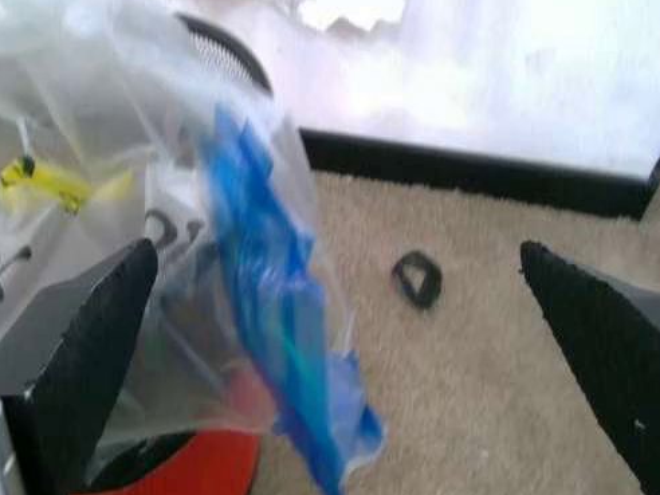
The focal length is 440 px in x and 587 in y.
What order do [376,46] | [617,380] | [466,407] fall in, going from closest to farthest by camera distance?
[617,380] < [466,407] < [376,46]

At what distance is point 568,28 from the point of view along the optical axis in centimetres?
50.5

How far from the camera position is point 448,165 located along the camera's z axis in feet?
2.001

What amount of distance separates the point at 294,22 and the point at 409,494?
414 mm

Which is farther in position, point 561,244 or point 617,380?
point 561,244

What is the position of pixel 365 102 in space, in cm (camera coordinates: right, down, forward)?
(4.5, -14.2, 57.9)

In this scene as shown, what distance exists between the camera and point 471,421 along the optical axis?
0.441m

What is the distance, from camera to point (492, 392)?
0.463m

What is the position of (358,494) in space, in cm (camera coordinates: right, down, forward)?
(2.5, 16.6, 39.4)

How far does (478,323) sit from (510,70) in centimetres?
22.9

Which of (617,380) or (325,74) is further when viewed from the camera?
(325,74)

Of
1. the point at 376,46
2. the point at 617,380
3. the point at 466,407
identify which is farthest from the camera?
the point at 376,46

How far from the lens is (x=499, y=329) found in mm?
508

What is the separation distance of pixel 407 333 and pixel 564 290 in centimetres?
39.5

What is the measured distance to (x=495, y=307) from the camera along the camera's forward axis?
525mm

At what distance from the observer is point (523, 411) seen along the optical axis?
1.482 ft

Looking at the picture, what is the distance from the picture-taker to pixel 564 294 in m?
0.107

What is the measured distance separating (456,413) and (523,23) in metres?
0.332

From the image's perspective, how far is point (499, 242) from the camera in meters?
0.585

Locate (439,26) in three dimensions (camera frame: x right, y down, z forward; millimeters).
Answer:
(126, -193, 519)

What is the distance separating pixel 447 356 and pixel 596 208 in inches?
11.66

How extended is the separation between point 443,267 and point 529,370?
0.131m
